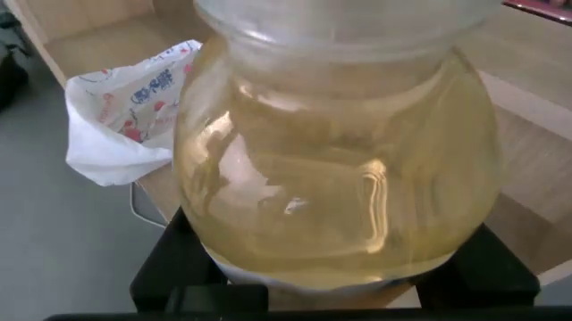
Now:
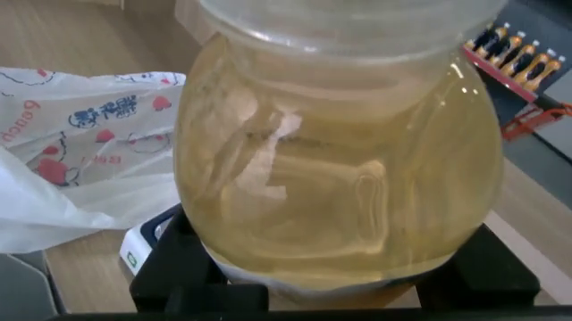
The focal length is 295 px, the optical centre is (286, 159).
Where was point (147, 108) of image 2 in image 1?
[179, 76]
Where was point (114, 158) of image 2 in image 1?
[168, 118]
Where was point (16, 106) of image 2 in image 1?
[100, 100]
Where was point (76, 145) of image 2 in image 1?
[142, 116]
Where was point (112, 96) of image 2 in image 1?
[152, 74]
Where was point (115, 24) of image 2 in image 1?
[152, 25]
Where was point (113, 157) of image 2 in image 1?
[167, 118]
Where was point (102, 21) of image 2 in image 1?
[142, 27]
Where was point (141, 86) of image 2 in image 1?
[168, 60]
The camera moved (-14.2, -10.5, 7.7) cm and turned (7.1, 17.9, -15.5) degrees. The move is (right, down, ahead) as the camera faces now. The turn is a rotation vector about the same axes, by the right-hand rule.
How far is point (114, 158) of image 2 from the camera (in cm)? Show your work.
Same point in image 1: (168, 118)
Lens distortion: small
Without the rotation = (168, 118) rotated by (-7.1, -17.9, 15.5) degrees = (60, 101)
Parallax in y = 101 − 158 = -57 px
Pixels from centre = 101 − 159 = -58 px
Depth = (focal length × move down − pixels from centre × move ahead) ÷ parallax = (295 × (-10.5) − (-58) × 7.7) ÷ (-57) = (-3097.5 − (-446.6)) ÷ (-57) = -2650.9 ÷ (-57) = 46.5 cm
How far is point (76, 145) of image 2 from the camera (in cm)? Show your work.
Same point in image 1: (142, 116)
Lens distortion: small
Without the rotation = (142, 116) rotated by (-7.1, -17.9, 15.5) degrees = (26, 88)
Parallax in y = 88 − 145 = -57 px
Pixels from centre = 88 − 159 = -71 px
Depth = (focal length × move down − pixels from centre × move ahead) ÷ parallax = (295 × (-10.5) − (-71) × 7.7) ÷ (-57) = (-3097.5 − (-546.7)) ÷ (-57) = -2550.8 ÷ (-57) = 44.8 cm
